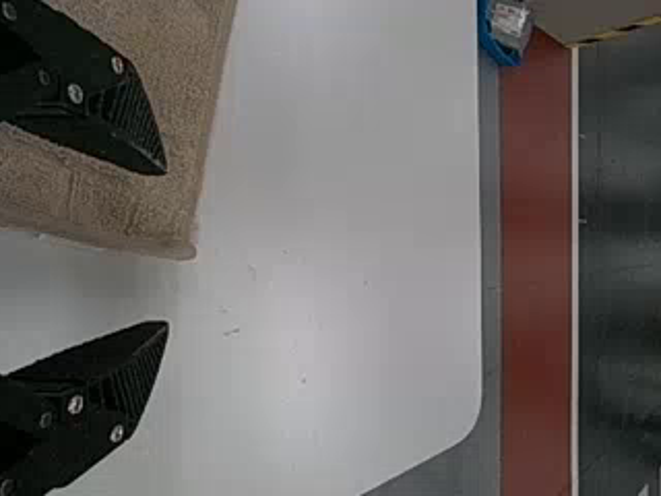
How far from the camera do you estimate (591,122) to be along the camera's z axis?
289.1 cm

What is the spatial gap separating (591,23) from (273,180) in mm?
2664

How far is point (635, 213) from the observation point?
3476 millimetres

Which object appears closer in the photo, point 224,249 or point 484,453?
point 224,249

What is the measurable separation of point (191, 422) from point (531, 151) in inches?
95.60

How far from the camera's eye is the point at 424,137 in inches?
15.05

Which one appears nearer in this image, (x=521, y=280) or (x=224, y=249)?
(x=224, y=249)

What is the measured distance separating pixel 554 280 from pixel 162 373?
264.4 centimetres

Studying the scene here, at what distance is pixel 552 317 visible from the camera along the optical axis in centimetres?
248.2

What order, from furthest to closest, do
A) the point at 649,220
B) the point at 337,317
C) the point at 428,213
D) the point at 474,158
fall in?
the point at 649,220, the point at 474,158, the point at 428,213, the point at 337,317

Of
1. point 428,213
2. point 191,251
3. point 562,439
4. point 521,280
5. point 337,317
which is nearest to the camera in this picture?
point 191,251

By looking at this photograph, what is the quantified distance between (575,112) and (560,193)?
1.800 feet

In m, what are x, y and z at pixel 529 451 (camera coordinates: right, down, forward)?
(1.030, 1.053, 2.313)

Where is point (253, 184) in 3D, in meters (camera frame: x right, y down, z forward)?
(-0.047, -0.038, 0.272)

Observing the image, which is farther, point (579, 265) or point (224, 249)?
point (579, 265)

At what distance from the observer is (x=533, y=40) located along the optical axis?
2.330 meters

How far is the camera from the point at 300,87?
295mm

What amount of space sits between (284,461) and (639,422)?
13.924 ft

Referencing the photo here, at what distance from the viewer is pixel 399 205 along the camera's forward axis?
0.361 metres

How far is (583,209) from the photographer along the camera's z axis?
2.783 meters

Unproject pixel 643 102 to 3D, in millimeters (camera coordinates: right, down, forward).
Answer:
(2561, -1195, 3644)

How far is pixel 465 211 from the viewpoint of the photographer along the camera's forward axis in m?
0.422

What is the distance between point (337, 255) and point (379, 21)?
184mm
